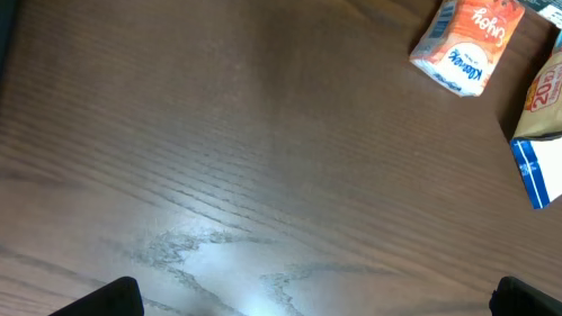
The snack bag at (457, 52) lies to the gripper's right.
Moving straight along its axis, the tool tip reaches the level of the snack bag at (457, 52) after 18.6cm.
